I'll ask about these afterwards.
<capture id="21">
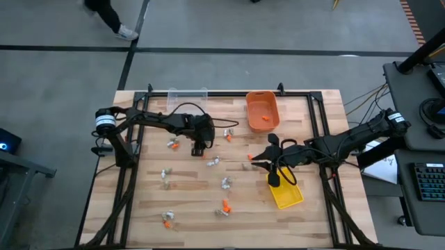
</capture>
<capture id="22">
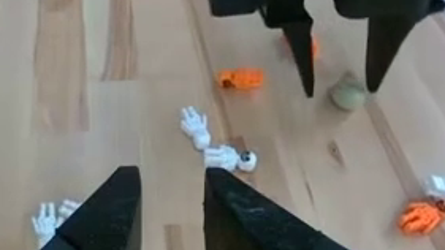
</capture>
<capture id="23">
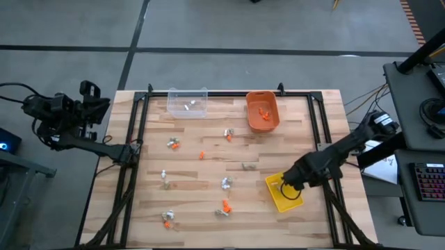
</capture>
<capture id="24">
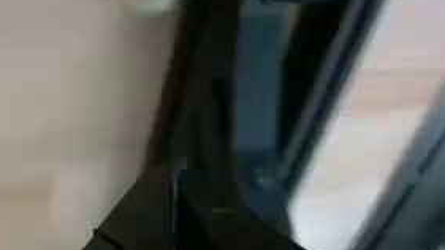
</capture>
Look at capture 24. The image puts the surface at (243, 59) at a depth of sixteen centimetres.
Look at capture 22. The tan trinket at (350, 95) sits forty-one centimetres from the camera.
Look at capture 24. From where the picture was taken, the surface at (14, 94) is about fifteen centimetres away.
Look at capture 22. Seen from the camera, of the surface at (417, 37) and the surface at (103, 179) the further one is the surface at (417, 37).
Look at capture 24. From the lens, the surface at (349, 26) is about twenty centimetres away.
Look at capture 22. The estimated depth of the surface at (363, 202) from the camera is thirty-six centimetres.
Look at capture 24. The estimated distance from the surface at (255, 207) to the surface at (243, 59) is five centimetres.
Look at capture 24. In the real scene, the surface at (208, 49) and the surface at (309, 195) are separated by sixteen centimetres, point to point.
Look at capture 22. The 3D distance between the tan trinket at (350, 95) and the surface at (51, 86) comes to twenty-three centimetres.
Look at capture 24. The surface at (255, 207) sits seventeen centimetres from the camera.
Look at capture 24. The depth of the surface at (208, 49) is sixteen centimetres.
